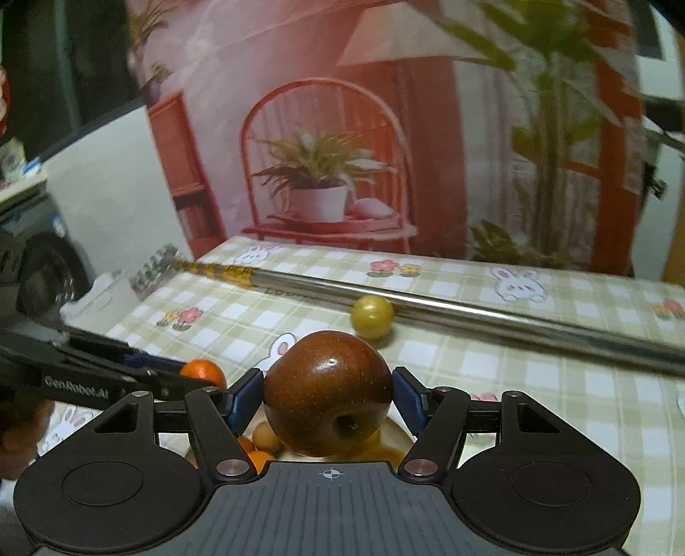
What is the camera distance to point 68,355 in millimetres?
133

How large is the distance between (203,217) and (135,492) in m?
0.97

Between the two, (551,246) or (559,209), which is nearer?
(559,209)

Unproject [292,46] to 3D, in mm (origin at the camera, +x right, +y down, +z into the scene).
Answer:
(-79, -534, 517)

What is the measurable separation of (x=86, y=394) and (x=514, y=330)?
355mm

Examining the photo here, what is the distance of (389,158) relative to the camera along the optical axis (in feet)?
1.98

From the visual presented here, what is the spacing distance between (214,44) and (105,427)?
2.799 feet

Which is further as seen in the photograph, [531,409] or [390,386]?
[390,386]

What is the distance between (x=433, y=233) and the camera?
2.184 ft

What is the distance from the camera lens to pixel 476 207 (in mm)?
587

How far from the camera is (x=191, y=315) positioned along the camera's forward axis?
1.523 ft

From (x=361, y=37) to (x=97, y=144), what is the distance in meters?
1.31

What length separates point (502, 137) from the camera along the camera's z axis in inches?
18.85

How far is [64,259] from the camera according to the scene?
1.13m

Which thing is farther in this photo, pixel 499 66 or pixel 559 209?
pixel 559 209

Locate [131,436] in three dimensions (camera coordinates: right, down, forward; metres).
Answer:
(-0.047, 0.032, 0.060)

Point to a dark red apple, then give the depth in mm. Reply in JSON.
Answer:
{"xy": [327, 392], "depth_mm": 119}

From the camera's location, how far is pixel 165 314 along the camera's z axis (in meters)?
0.48
